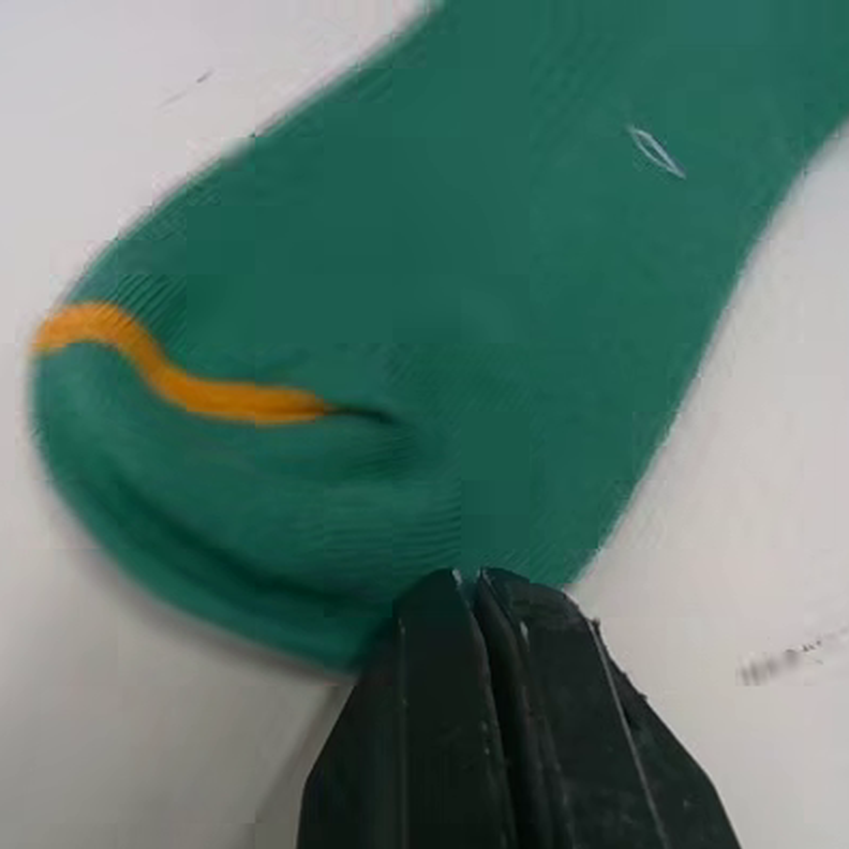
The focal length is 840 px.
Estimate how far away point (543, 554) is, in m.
0.101
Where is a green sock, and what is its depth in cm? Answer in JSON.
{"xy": [395, 352], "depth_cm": 10.4}
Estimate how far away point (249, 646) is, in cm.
8.9
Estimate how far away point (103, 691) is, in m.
0.088
